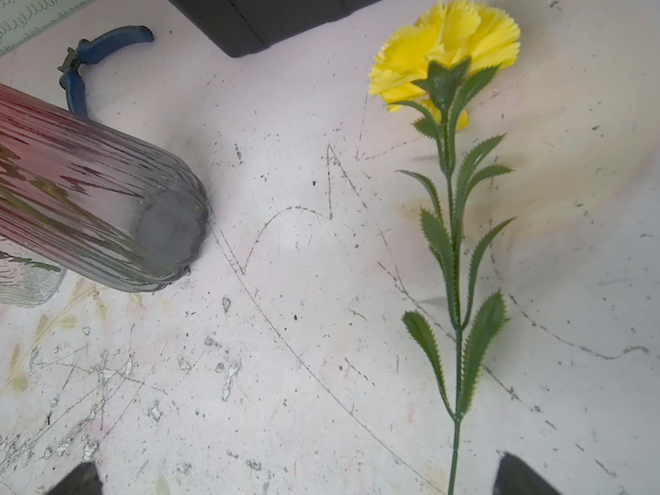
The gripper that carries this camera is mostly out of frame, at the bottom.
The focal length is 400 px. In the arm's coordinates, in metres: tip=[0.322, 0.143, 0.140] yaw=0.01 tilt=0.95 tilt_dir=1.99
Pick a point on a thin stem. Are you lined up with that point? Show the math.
Thin stem: at (457, 418)
Going straight down, the gripper lands at: (421, 453)
Offset right in the image: about 0.022 m
Offset up in the image: about 0.015 m
Image right, in the arm's axes = (cos(yaw), sin(yaw)) = (cos(0.01), sin(0.01)) = (1.000, 0.010)
Image up, in the arm's axes = (-sin(yaw), cos(yaw)) = (-0.010, 1.000)
Move = offset right * image right + offset up * image up = 0.022 * (1.000, 0.010) + 0.015 * (-0.010, 1.000) = (0.022, 0.015) m
Goal = tip + move = (0.322, 0.143) + (0.022, 0.015) = (0.344, 0.158) m
Length of the move = sqrt(0.022^2 + 0.015^2) = 0.027 m
Lined up (within 0.02 m)? 0.027 >= 0.02, so no
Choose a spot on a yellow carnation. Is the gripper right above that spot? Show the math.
Yellow carnation: at (461, 30)
Going straight down, the gripper lands at: (421, 453)
Offset right in the image: about 0.051 m
Offset up in the image: about 0.172 m
Image right, in the arm's axes = (cos(yaw), sin(yaw)) = (cos(0.01), sin(0.01)) = (1.000, 0.010)
Image up, in the arm's axes = (-sin(yaw), cos(yaw)) = (-0.010, 1.000)
Move = offset right * image right + offset up * image up = 0.051 * (1.000, 0.010) + 0.172 * (-0.010, 1.000) = (0.049, 0.173) m
Goal = tip + move = (0.322, 0.143) + (0.049, 0.173) = (0.371, 0.316) m
Length of the move = sqrt(0.049^2 + 0.173^2) = 0.180 m
Lined up (within 0.02 m)? 0.180 >= 0.02, so no
